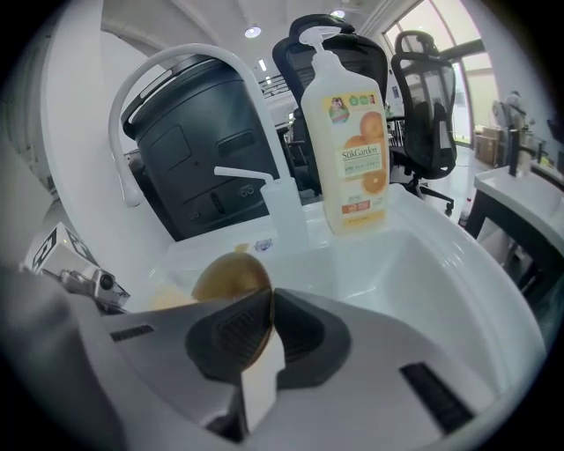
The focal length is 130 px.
Seen from the camera, the spot at pixel (232, 162) lies at a depth of 39.3 centimeters.
Seen from the camera, of the spot at pixel (169, 203) and the spot at pixel (349, 201) the further one is the spot at pixel (169, 203).
In the real scene, the spot at pixel (380, 261) and the spot at pixel (232, 162) are separated by 46.8 centimeters, point to point.
